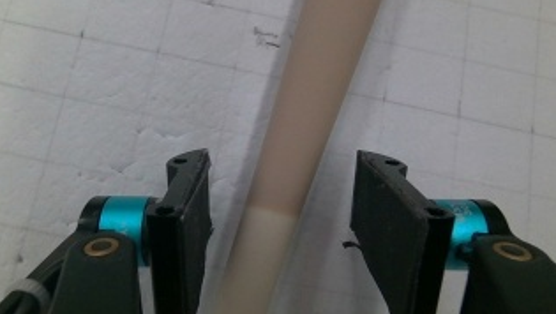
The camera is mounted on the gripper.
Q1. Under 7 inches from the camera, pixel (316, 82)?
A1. Yes

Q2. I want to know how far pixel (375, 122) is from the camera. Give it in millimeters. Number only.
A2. 120

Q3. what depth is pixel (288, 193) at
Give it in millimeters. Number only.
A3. 96

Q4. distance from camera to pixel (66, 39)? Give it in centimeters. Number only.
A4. 11.1

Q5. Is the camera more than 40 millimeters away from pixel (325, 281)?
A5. Yes

